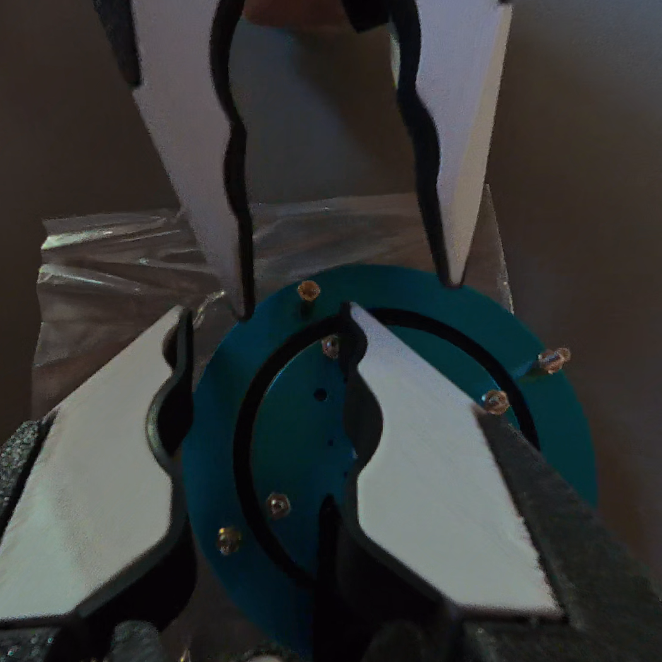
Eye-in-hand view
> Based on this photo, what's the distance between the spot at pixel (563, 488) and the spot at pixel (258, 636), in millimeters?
A string stretched from the spot at pixel (563, 488) to the spot at pixel (258, 636) would measure 118 millimeters.
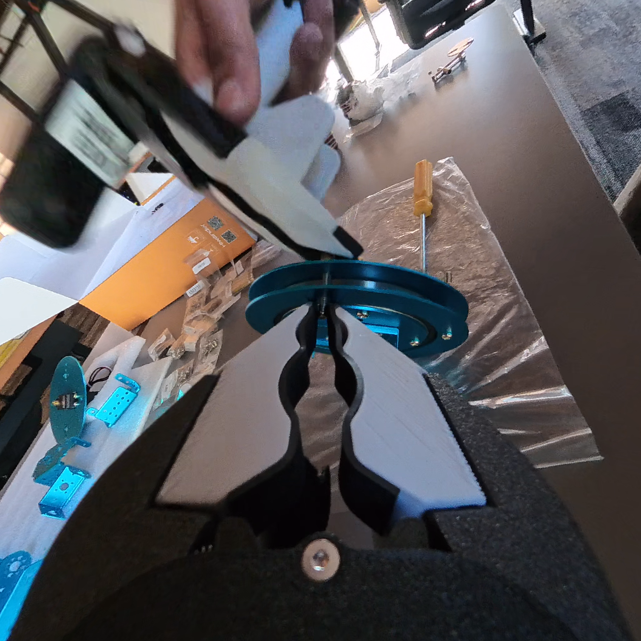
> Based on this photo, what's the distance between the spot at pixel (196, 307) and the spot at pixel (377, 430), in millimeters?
A string stretched from the spot at pixel (196, 307) to the spot at pixel (377, 430) would measure 443 millimeters.
